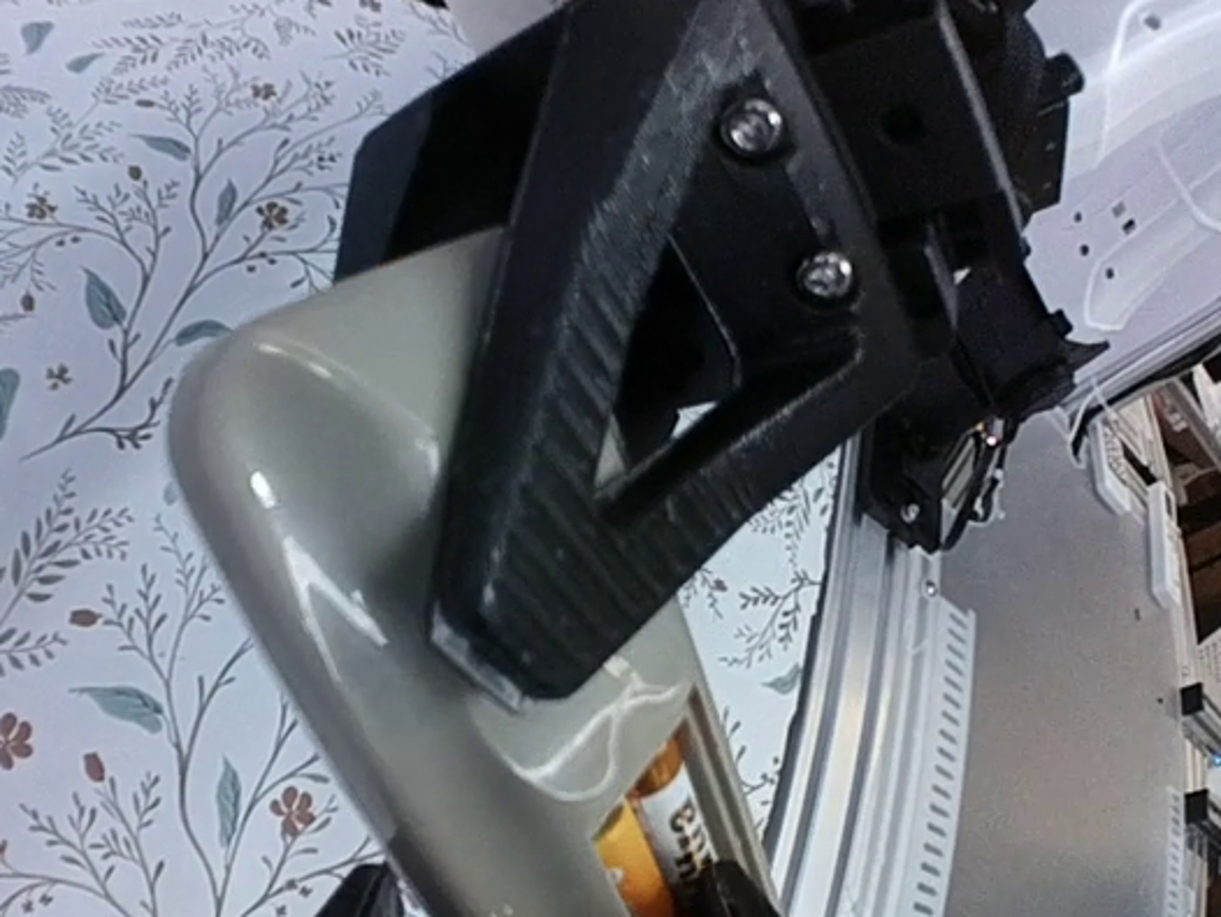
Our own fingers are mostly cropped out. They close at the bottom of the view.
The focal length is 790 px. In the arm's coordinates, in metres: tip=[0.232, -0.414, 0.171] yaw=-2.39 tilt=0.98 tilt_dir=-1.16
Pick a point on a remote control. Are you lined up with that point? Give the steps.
Remote control: pixel (330, 623)
Spot straight below the gripper: (546, 904)
Gap right in the picture ≈ -0.037 m
Gap up in the picture ≈ 0.024 m
Picture right, in the arm's axes = (cos(yaw), sin(yaw)) = (cos(-2.39), sin(-2.39)) = (-0.731, -0.683)
Picture up, in the arm's axes = (-sin(yaw), cos(yaw)) = (0.683, -0.731)
Move = gap right × picture right + gap up × picture up = -0.037 × (-0.731, -0.683) + 0.024 × (0.683, -0.731) = (0.043, 0.008) m
New position = tip + move = (0.232, -0.414) + (0.043, 0.008) = (0.275, -0.406) m
Length of the move = √(0.043² + 0.008²) = 0.044 m
Lined up (within 0.02 m)? 0.044 ≥ 0.02, so no
